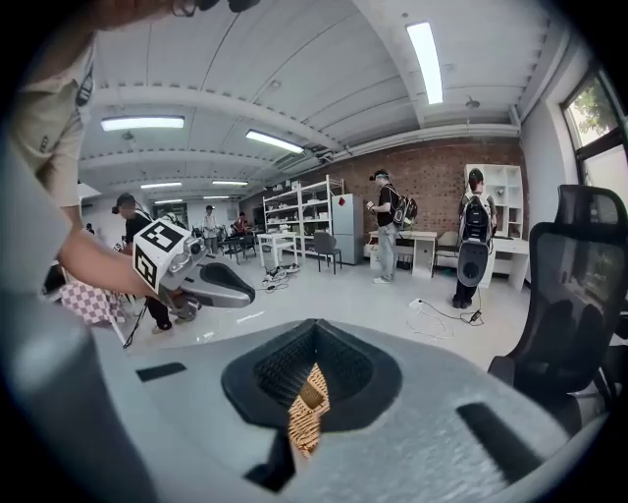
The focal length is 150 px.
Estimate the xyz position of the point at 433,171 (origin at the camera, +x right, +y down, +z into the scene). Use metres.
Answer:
(2.233, -1.434, 2.208)

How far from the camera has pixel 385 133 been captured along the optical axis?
104.33 inches

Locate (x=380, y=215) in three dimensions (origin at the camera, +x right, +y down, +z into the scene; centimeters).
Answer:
(91.3, -44.1, 199.5)

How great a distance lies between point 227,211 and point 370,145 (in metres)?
6.07

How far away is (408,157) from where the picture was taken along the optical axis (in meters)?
2.45

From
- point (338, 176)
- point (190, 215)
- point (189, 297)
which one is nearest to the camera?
point (189, 297)

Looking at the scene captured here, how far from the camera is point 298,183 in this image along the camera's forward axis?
152.99 inches

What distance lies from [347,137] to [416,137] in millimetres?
1518

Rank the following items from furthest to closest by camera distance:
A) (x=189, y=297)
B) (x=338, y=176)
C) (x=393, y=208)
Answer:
(x=338, y=176)
(x=393, y=208)
(x=189, y=297)

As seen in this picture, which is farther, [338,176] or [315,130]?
[338,176]

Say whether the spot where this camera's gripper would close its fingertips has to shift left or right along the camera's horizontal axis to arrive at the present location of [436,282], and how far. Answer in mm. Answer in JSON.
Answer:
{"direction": "right", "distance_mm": 1949}

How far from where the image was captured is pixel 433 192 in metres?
2.30

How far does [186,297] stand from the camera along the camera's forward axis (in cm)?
17.0

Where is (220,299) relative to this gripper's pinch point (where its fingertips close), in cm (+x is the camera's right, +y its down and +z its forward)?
(-12.7, 2.0, 7.1)

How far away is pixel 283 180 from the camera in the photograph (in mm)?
5079

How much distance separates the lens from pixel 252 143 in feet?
9.51

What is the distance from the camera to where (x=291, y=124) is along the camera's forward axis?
2.21 meters

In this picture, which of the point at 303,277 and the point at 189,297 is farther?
the point at 303,277

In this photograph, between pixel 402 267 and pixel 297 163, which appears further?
pixel 297 163

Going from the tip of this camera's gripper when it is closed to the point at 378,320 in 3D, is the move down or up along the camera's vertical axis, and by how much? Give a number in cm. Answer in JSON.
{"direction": "down", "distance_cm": 72.8}

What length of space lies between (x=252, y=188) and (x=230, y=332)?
19.300ft

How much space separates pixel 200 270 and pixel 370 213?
352.4 cm

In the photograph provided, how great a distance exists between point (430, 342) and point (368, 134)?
12.536 feet

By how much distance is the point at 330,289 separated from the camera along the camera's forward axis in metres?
2.20

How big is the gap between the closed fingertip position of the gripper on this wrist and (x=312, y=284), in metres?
2.37

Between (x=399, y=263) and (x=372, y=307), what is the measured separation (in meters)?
1.71

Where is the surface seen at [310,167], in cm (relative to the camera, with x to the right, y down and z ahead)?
(-17.4, -235.9, 410.6)
